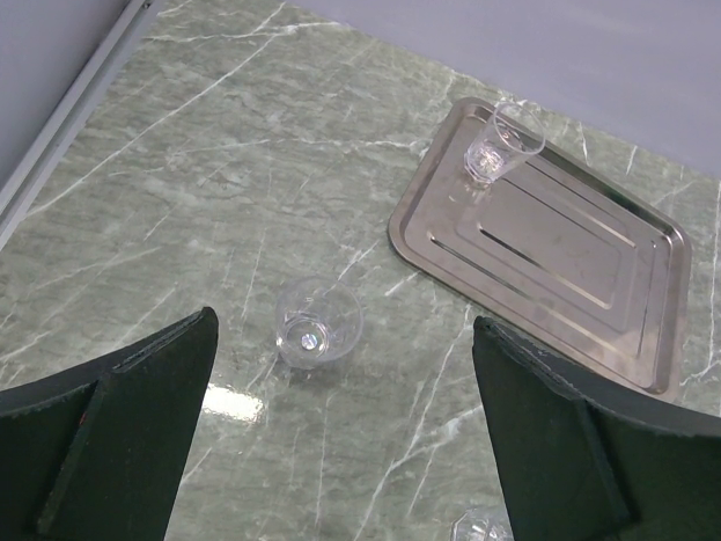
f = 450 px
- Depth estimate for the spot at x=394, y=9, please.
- 537 mm.
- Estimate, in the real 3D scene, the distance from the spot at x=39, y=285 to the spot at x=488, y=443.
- 391 mm.
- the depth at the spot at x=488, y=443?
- 397 mm.
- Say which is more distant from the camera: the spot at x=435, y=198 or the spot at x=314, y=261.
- The spot at x=435, y=198.
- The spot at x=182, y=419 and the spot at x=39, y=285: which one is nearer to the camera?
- The spot at x=182, y=419.
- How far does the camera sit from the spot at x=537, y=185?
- 541 mm.
